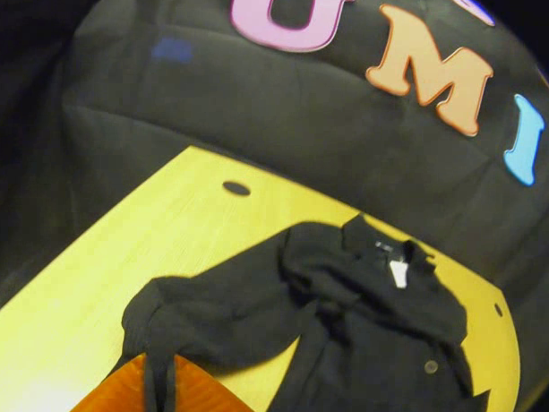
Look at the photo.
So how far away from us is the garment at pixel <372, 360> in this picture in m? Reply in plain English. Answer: The garment at pixel <372, 360> sits about 0.242 m away.
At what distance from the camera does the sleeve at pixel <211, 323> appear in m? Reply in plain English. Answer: About 0.201 m from the camera.
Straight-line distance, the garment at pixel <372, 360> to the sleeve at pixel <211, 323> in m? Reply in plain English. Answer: About 0.178 m, straight-line.
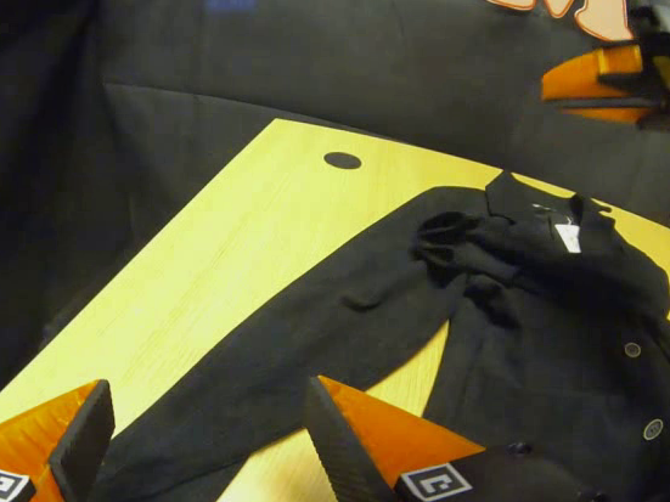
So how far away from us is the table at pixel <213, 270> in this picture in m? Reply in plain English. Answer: The table at pixel <213, 270> sits about 0.280 m away.
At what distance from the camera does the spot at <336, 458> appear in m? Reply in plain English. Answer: About 0.105 m from the camera.
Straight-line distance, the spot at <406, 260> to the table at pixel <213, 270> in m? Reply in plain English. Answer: About 0.160 m, straight-line.
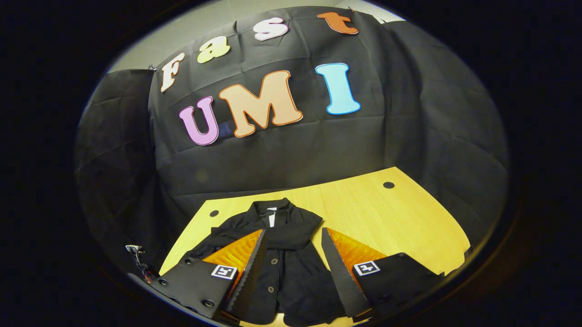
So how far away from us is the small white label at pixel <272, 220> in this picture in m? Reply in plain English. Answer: The small white label at pixel <272, 220> sits about 0.514 m away.
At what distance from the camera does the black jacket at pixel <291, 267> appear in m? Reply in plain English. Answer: About 0.310 m from the camera.
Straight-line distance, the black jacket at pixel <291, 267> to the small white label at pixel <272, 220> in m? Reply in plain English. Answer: About 0.230 m, straight-line.
